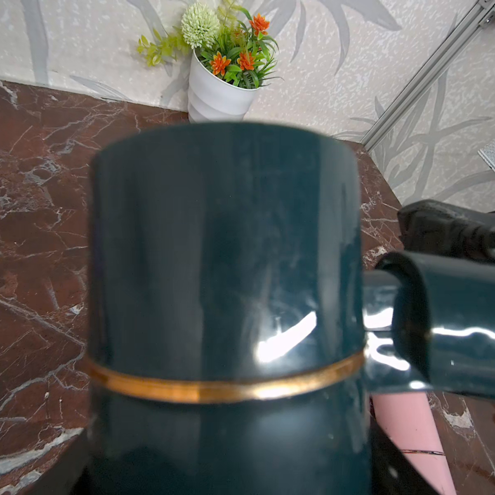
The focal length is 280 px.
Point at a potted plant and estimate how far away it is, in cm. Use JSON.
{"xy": [230, 47], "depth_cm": 43.7}
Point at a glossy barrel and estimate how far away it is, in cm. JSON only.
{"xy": [203, 251], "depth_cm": 4.5}
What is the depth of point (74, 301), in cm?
30.6
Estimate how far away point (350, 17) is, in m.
0.542
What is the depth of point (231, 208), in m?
0.046
